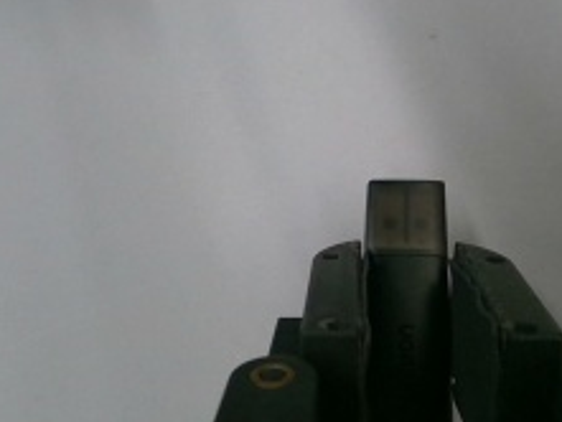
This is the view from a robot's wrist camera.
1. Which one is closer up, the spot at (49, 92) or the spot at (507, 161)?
the spot at (507, 161)
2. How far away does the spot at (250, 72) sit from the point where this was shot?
about 0.154 m
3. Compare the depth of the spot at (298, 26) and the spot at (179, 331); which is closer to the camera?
the spot at (179, 331)
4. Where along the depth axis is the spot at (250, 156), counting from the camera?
about 0.145 m
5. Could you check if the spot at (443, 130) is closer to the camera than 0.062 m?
no
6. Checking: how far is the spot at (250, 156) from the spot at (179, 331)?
about 0.047 m
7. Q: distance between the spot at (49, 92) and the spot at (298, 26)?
about 0.070 m
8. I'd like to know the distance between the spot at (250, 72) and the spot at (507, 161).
about 0.072 m
